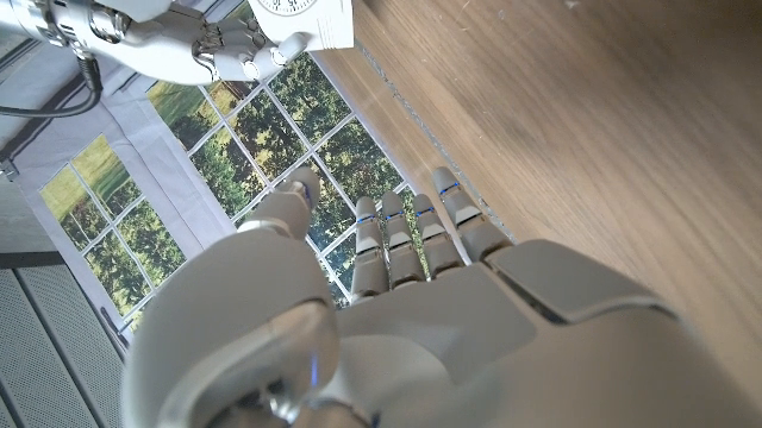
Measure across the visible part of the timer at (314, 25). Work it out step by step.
Physical size ≈ 8.4 cm
Endpoints: (260, 25), (353, 25)
Apparent size = 353 − 260 = 93 px
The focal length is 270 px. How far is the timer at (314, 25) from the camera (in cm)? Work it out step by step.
Distance = focal length × physical size ÷ apparent size = 270 × 8.4 ÷ 93 = 24.4 cm
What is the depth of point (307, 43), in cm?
25.1
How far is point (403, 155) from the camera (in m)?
0.541
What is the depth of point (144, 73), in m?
0.252
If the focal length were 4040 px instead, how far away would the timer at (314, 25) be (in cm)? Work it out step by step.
Distance = focal length × physical size ÷ apparent size = 4040 × 8.4 ÷ 93 = 364.9 cm
